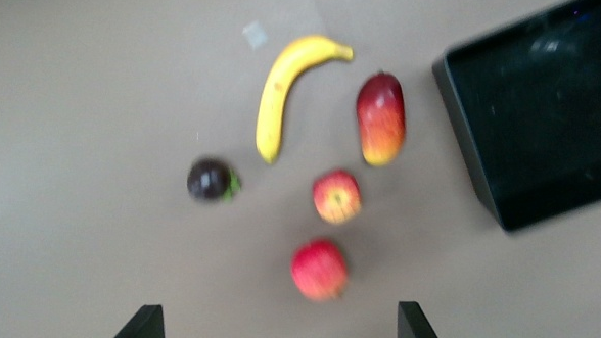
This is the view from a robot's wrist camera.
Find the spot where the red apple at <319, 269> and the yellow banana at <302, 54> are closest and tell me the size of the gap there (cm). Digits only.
12.4
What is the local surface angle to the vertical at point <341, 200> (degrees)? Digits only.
82
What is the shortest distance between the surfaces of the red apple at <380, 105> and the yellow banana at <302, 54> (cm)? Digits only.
3.5
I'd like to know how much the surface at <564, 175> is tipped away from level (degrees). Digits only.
1
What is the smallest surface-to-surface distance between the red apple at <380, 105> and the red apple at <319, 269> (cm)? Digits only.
12.3
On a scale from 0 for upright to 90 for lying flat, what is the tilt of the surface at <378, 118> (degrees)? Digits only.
74
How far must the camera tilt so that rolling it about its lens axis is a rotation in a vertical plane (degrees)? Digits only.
79
